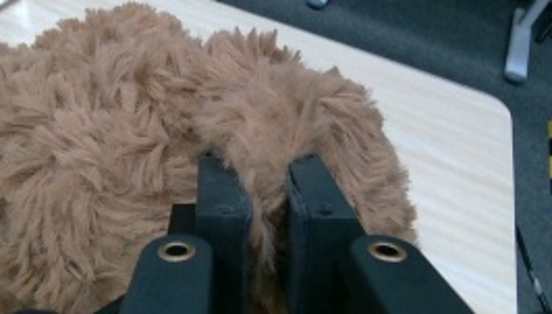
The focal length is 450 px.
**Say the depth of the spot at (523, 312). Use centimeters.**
approx. 111.5 centimeters

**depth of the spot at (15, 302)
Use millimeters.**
approx. 88 millimeters

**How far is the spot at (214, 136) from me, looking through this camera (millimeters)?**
approx. 95 millimeters

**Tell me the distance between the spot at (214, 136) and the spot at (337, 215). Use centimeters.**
approx. 3.2 centimeters

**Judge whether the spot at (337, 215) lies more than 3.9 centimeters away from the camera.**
yes

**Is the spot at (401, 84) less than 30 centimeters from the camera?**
no

